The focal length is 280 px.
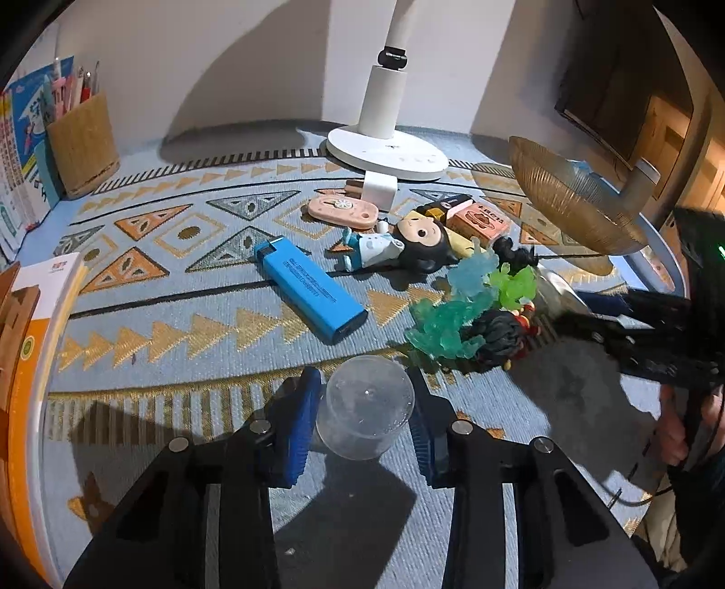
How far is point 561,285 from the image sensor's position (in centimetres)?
17.0

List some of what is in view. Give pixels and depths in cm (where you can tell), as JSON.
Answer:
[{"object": "patterned counter", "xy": [159, 281], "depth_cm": 14.8}, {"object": "blue lighter", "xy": [309, 290], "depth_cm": 15.0}, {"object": "small clear plastic cup", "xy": [365, 407]}]

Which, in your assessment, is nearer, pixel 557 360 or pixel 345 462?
pixel 345 462

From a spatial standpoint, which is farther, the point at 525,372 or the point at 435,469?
the point at 525,372

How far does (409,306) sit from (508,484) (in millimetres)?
122

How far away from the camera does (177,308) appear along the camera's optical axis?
0.459 feet

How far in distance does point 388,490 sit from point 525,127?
64.1 centimetres

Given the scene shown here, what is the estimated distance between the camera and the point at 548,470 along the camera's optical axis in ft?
0.169

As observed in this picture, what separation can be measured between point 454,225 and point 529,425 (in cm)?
16.8

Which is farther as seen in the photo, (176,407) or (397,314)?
(397,314)

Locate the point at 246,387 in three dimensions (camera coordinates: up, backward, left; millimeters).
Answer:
(-41, -122, 55)

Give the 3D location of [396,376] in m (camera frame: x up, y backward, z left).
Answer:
(-0.028, -0.103, -0.014)

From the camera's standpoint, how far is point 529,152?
0.353m

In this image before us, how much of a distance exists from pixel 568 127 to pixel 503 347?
0.672 m

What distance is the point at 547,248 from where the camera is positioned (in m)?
0.262

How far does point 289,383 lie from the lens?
128mm

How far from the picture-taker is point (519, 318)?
0.510 ft

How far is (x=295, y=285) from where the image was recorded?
0.494 feet
